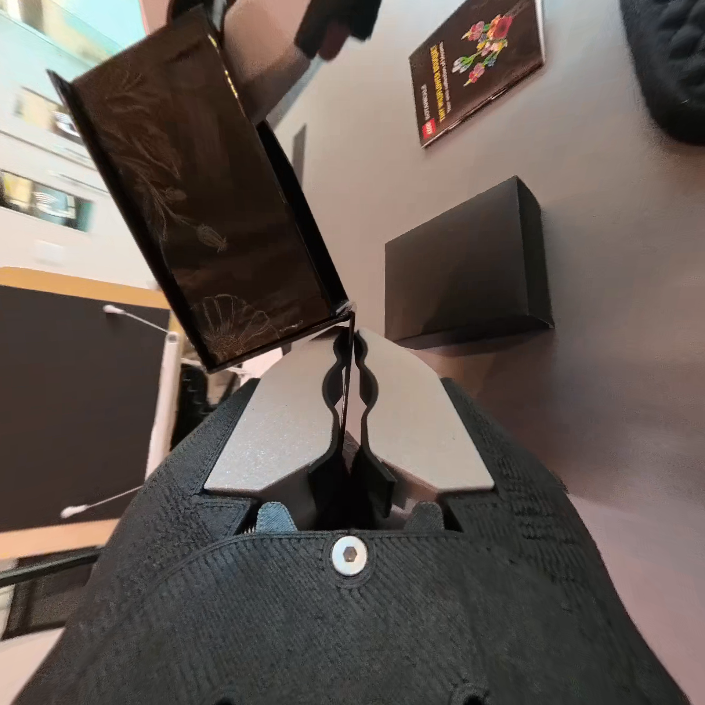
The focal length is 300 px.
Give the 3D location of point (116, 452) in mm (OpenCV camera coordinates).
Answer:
(-308, 130, 385)

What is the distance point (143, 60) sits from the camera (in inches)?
3.83

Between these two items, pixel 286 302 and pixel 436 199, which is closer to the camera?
pixel 286 302

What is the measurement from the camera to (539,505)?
60 millimetres

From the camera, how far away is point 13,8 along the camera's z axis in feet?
11.130

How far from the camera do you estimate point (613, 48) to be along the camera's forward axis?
21.1 centimetres

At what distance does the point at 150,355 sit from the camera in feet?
1.385

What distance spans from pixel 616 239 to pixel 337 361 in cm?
21.5

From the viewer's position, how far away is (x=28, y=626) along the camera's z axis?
68.04 inches

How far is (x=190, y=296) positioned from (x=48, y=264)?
4.906m

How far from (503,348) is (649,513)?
0.126 metres

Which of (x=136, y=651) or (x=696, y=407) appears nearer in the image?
(x=136, y=651)

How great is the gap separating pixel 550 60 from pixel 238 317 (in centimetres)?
33.3

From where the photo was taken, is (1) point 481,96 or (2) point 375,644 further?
(1) point 481,96

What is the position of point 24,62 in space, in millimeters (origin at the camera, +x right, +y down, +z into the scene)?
(-3862, -3417, 3482)

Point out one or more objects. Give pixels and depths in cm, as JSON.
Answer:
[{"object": "instruction booklet", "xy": [477, 65], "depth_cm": 27.9}, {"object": "pale table", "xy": [610, 381], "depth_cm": 18.7}, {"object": "glossy black lego box", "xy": [198, 213], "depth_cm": 10.6}, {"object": "smaller plain black box", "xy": [465, 267], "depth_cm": 22.2}]

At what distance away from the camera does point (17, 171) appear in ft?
10.940

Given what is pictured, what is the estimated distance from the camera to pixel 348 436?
1.163 feet
